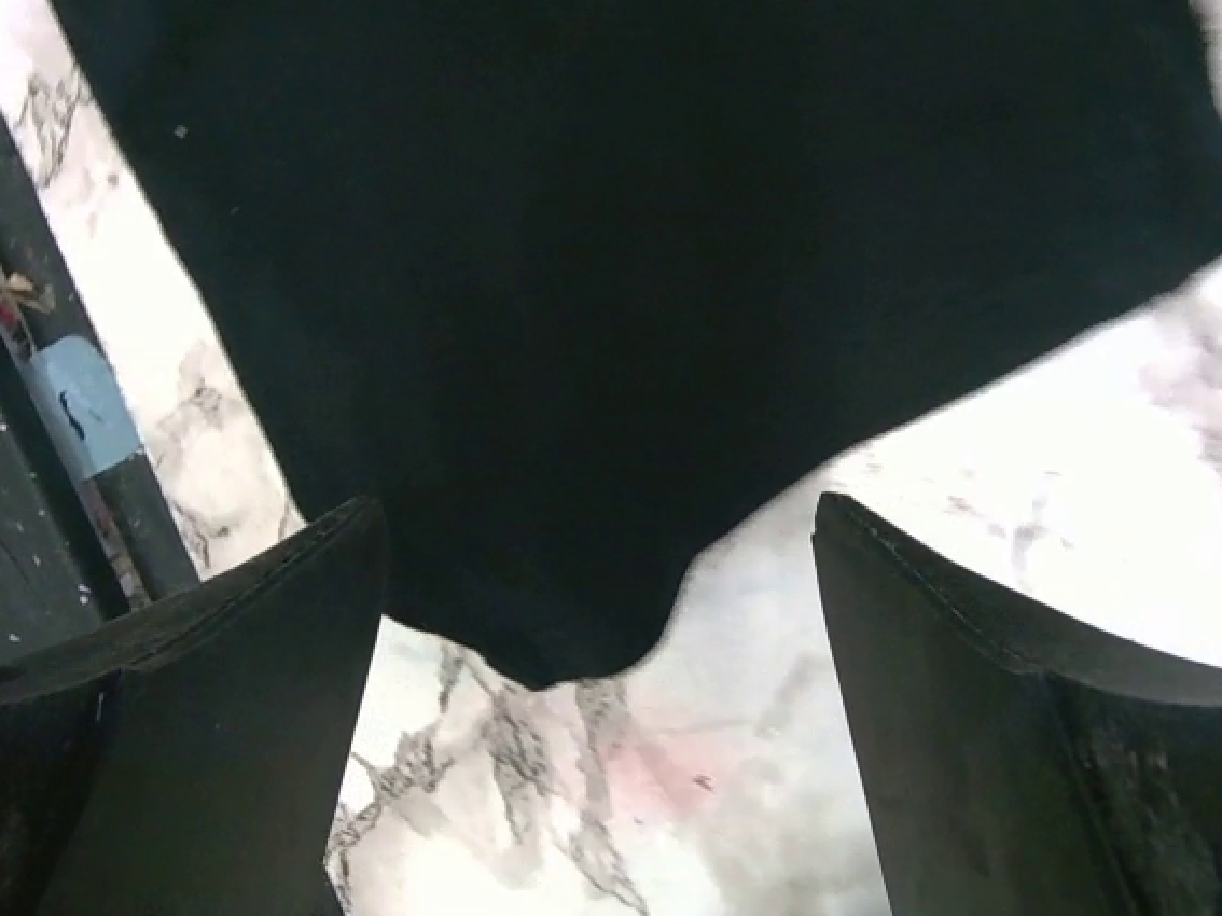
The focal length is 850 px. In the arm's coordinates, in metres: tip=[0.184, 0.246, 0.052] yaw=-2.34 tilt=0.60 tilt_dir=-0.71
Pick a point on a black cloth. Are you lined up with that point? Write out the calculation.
Black cloth: pixel (587, 203)
Spot straight below the gripper: (610, 455)
Gap right in the image ≈ -0.003 m
Gap up in the image ≈ 0.053 m
Image right, in the arm's axes = (cos(yaw), sin(yaw)) = (cos(-2.34), sin(-2.34)) = (-0.696, -0.718)
Image up, in the arm's axes = (-sin(yaw), cos(yaw)) = (0.718, -0.696)
Move = gap right × image right + gap up × image up = -0.003 × (-0.696, -0.718) + 0.053 × (0.718, -0.696) = (0.040, -0.035) m
Goal = tip + move = (0.184, 0.246) + (0.040, -0.035) = (0.224, 0.211) m
Length of the move = √(0.040² + (-0.035)²) = 0.053 m
Lined up (within 0.02 m)? 0.053 ≥ 0.02, so no
